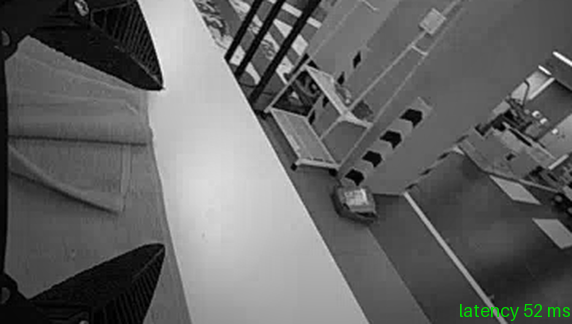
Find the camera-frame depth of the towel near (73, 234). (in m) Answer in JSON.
{"answer_m": 0.31}
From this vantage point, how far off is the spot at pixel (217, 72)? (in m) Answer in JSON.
{"answer_m": 0.72}
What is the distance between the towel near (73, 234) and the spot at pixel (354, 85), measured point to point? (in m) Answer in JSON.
{"answer_m": 2.41}
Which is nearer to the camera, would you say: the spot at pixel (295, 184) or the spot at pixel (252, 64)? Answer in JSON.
{"answer": "spot at pixel (295, 184)"}
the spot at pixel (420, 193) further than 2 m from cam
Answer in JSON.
{"answer": true}
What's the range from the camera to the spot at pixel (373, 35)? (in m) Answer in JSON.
{"answer_m": 2.44}
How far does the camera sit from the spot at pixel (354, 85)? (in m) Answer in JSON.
{"answer_m": 2.52}
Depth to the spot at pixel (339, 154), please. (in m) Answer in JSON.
{"answer_m": 2.53}
